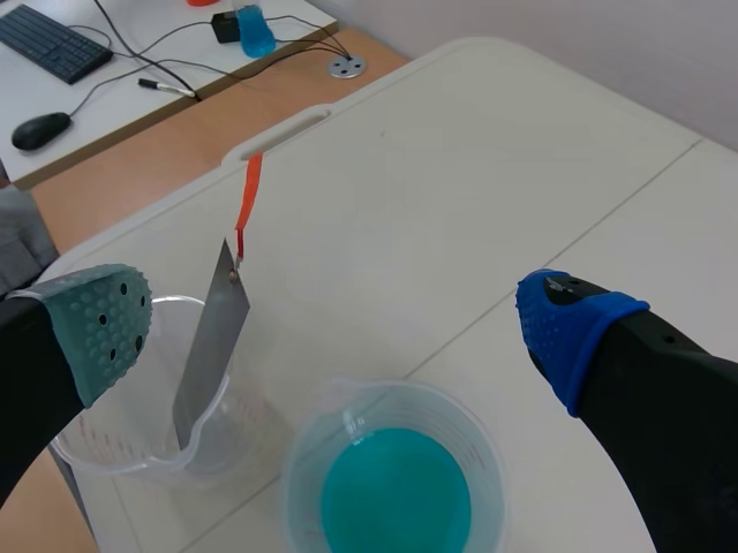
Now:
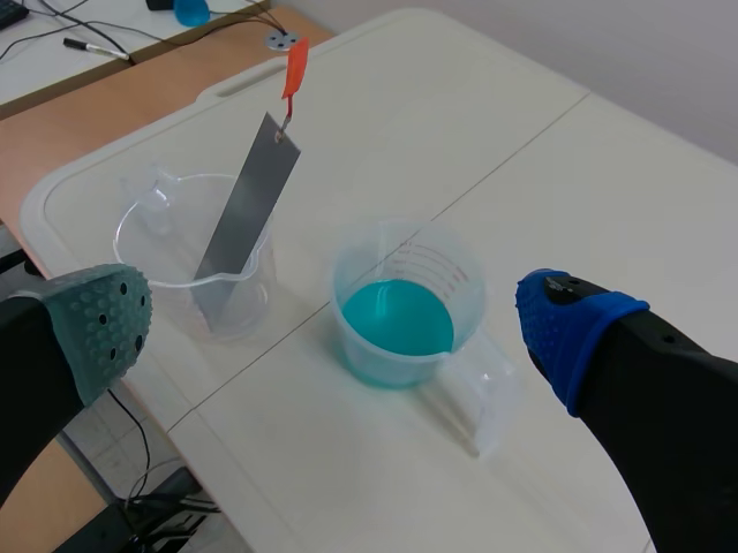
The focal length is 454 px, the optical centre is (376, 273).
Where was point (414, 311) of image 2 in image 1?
[424, 473]
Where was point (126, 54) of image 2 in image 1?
[192, 91]
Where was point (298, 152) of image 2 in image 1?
[248, 301]
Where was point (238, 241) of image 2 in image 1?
[202, 383]
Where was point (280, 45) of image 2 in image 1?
[344, 72]
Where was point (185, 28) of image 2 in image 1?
[250, 59]
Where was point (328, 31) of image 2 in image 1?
[397, 54]
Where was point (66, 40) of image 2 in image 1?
[140, 80]
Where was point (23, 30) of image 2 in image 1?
[106, 73]
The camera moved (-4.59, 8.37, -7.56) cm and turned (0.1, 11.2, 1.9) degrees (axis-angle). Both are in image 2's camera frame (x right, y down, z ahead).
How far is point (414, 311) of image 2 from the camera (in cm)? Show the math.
In image 1: (424, 473)
Lens distortion: small
Without the rotation = (424, 473) rotated by (-0.1, -11.2, -1.9) degrees = (342, 473)
Shift in y = 473 − 311 = 162 px
Pixels from centre = 473 − 273 = 200 px
Depth = (focal length × move down − pixels from centre × move ahead) ÷ shift = (454 × 8.37 − 200 × (-7.56)) ÷ 162 = (3799.98 − (-1512)) ÷ 162 = 5311.98 ÷ 162 = 32.8 cm
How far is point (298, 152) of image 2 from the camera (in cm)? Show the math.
In image 1: (248, 301)
Lens distortion: small
Without the rotation = (248, 301) rotated by (-0.1, -11.2, -1.9) degrees = (146, 310)
Shift in y = 310 − 152 = 158 px
Pixels from centre = 310 − 273 = 37 px
Depth = (focal length × move down − pixels from centre × move ahead) ÷ shift = (454 × 8.37 − 37 × (-7.56)) ÷ 158 = (3799.98 − (-279.72)) ÷ 158 = 4079.7 ÷ 158 = 25.8 cm
